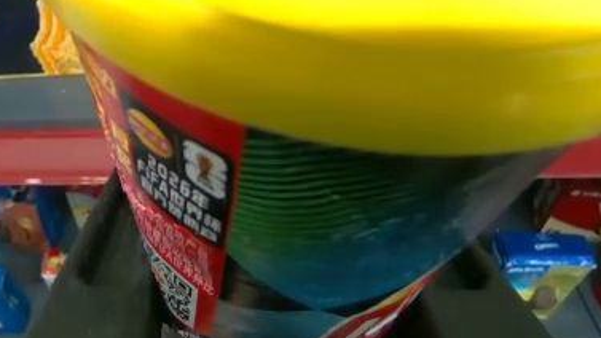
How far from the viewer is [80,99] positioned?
35.7 cm

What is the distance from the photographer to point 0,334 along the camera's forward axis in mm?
647

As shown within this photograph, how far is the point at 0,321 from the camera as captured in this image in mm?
632

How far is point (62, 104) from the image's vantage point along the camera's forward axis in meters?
0.354

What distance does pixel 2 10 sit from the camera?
1.056 ft

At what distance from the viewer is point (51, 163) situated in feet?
1.154

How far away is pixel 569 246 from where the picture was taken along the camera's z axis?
0.662 meters

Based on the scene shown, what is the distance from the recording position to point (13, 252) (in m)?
0.709

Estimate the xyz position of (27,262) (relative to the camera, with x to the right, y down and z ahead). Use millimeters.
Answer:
(-379, 131, 697)

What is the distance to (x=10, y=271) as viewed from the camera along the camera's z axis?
68.1cm

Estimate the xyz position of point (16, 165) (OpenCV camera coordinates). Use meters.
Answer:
(-0.199, -0.003, 0.349)
